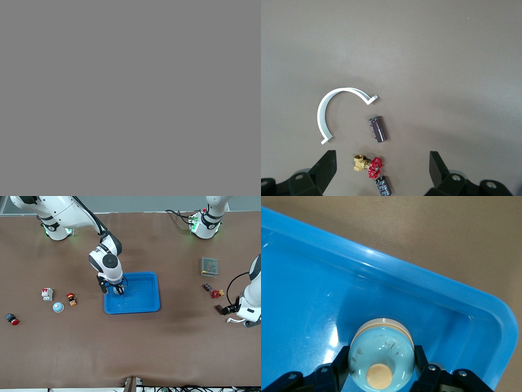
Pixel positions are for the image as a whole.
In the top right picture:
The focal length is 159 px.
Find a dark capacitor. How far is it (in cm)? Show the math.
Location: (377, 129)
Opposite edges: (374, 116), (383, 141)
Apparent span = √((383 − 374)² + (141 − 116)²) = 27 px
Real span ≈ 6.4 cm
Distance = focal length × real span ÷ apparent span = 159 × 6.4 ÷ 27 = 37.7 cm
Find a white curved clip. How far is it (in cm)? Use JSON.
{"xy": [322, 111], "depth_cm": 42.2}
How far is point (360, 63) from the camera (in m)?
0.403
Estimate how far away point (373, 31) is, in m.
0.389
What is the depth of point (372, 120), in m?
0.389
